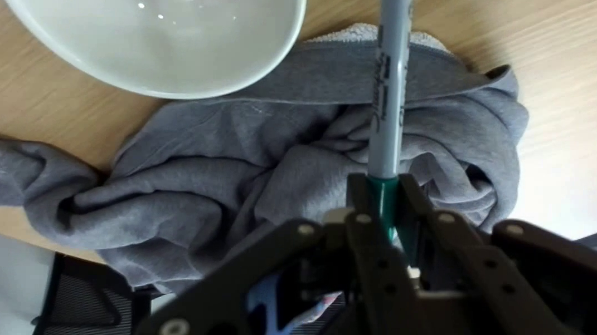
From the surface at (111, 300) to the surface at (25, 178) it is 1087 mm.
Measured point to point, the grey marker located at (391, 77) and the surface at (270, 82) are 132 mm apart.
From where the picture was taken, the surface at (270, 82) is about 262 mm away.
